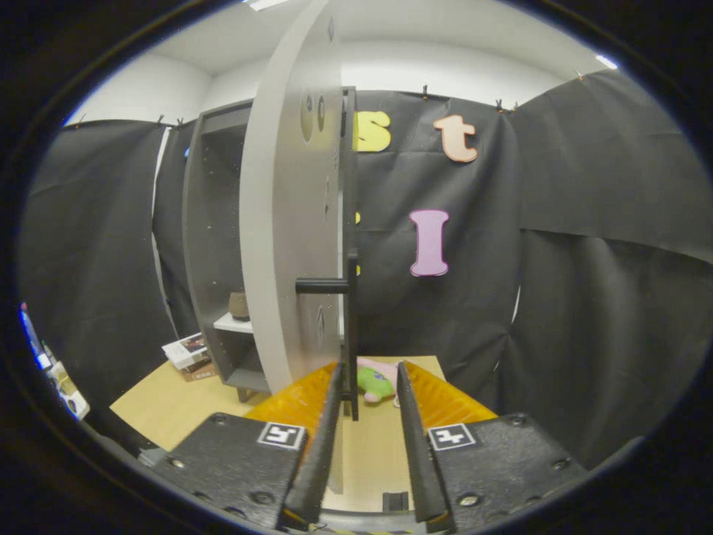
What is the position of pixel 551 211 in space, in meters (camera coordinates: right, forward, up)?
(0.252, 0.235, 0.088)

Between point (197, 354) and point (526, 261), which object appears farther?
point (526, 261)

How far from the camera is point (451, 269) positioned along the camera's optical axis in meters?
0.318

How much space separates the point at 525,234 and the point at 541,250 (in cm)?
3.8

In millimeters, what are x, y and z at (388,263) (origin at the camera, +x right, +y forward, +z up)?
(42, 322, 6)

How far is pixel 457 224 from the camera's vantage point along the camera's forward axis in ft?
0.998

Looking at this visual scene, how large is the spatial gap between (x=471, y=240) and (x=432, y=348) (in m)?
0.195

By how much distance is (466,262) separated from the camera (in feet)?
1.028

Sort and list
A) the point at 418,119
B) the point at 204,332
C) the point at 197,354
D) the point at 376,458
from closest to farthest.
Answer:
1. the point at 376,458
2. the point at 204,332
3. the point at 197,354
4. the point at 418,119

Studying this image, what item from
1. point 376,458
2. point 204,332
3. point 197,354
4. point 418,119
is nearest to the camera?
point 376,458

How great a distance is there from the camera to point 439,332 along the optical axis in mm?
337

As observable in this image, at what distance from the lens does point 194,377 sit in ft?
0.710

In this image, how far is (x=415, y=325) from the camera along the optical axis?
338mm

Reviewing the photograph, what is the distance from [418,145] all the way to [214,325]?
34.3 cm

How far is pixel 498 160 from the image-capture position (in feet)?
0.911

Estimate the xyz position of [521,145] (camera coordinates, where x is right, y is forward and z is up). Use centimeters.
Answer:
(24.3, 25.7, 21.5)

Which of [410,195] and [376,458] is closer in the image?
[376,458]

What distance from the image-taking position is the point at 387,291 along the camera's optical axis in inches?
12.98

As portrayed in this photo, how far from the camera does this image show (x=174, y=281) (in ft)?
1.241

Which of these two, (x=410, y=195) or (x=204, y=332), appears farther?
(x=410, y=195)

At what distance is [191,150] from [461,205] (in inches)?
12.47

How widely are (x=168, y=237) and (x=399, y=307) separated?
443mm

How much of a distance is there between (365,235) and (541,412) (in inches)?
16.34
